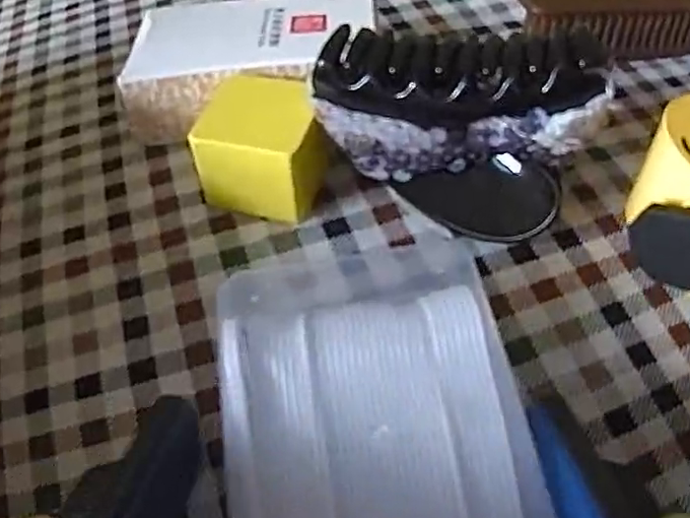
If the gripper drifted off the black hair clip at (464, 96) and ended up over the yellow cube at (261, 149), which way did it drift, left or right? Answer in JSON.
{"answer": "left"}
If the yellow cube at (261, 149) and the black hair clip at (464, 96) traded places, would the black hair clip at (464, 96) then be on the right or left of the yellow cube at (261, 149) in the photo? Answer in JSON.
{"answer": "left"}
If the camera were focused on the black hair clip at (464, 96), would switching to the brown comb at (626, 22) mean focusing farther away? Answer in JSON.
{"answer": "yes"}
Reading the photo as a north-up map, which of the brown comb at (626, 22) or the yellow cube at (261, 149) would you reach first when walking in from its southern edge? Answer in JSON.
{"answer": "the yellow cube"}
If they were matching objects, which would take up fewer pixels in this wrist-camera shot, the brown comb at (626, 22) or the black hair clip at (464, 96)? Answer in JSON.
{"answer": "the brown comb"}
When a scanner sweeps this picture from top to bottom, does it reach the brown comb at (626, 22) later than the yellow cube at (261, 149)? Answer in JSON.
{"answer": "no"}
